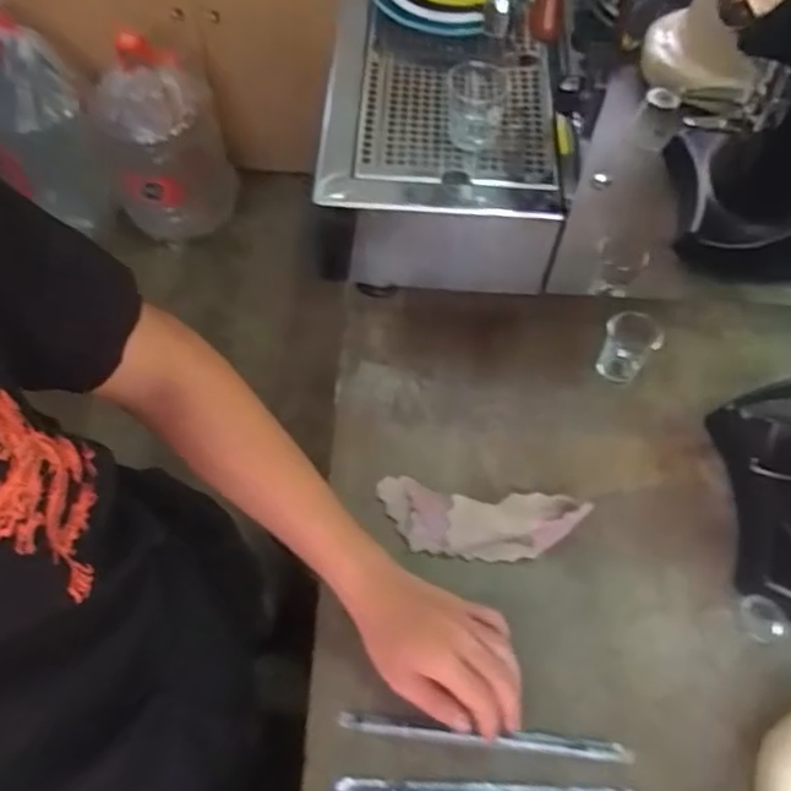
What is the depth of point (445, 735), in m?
0.529
